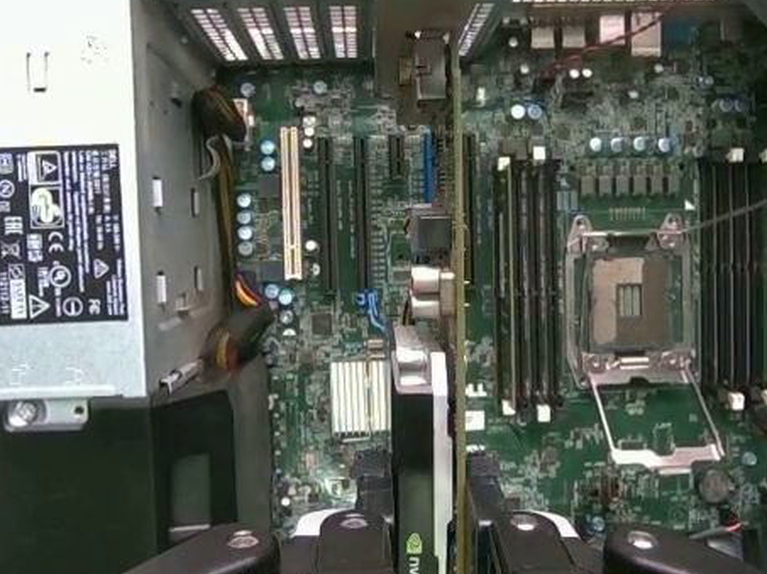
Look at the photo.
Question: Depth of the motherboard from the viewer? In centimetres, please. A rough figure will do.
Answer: 40 centimetres.

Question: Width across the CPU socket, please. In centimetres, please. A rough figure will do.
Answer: 8 centimetres.

